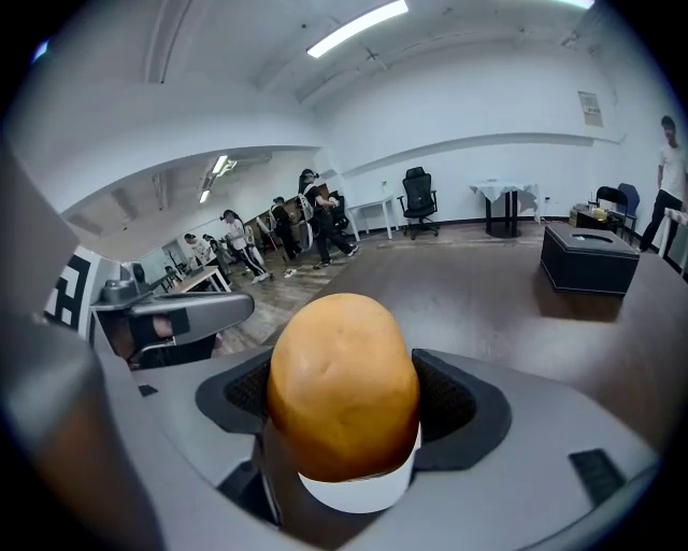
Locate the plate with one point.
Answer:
(355, 494)

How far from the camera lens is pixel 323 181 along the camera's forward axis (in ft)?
12.711

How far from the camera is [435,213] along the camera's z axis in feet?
9.713

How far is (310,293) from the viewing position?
90.54 inches

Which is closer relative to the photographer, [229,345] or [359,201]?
[229,345]

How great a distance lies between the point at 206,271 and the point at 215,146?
1954 millimetres

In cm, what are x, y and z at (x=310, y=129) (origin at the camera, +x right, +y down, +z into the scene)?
(-76.8, -302.7, 283.8)

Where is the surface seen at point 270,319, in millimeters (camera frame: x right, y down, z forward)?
(-1010, 649, 2030)

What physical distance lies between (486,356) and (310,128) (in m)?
4.263

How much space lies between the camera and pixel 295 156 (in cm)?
387.2

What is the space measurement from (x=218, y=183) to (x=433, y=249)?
353.09 inches

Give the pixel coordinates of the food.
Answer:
(344,389)

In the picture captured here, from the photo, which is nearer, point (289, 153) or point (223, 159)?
point (223, 159)

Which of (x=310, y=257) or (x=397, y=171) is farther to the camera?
(x=310, y=257)

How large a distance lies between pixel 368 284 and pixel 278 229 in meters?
3.823

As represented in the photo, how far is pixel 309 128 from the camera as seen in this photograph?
281.4 centimetres

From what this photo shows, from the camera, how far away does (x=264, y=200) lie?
5.441 metres

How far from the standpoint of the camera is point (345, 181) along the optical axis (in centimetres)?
360.1

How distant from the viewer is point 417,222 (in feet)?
10.620
